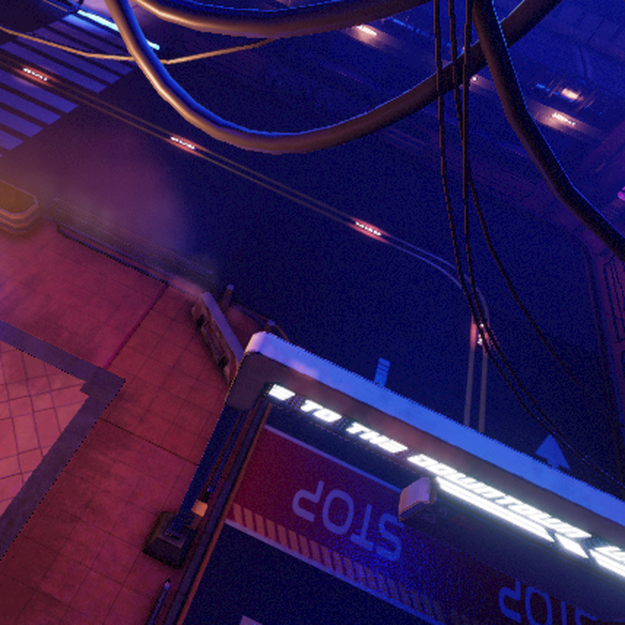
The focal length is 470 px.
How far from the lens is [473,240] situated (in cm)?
2087

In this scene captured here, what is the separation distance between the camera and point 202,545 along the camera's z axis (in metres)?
9.37

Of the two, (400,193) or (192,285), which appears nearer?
(192,285)

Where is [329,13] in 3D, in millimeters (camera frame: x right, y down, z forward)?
(102, -2305, 3792)

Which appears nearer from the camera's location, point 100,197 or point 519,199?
point 100,197

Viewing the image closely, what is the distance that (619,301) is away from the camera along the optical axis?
21.2 m

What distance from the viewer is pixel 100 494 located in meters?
9.22

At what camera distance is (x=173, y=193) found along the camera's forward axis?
16.2 m

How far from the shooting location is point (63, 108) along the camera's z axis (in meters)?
17.1

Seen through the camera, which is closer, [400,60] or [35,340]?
[35,340]

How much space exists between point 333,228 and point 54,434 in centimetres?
1216

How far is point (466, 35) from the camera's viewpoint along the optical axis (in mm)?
3191

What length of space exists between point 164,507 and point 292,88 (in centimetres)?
2036

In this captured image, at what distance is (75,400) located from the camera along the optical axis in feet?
33.6

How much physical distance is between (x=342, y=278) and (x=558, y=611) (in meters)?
10.8

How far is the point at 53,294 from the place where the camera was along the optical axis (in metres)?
11.8

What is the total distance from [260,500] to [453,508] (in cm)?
685

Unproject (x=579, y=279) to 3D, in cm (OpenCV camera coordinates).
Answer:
(1117, -132, 2166)

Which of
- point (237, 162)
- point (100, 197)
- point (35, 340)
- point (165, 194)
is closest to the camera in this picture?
point (35, 340)

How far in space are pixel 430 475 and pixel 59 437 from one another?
8479mm

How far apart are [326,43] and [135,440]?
22.6m

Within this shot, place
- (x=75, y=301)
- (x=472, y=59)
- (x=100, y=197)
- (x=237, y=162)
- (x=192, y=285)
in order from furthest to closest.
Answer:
(x=237, y=162), (x=100, y=197), (x=192, y=285), (x=75, y=301), (x=472, y=59)

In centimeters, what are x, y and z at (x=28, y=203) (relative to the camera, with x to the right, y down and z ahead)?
(-807, -308, 1249)
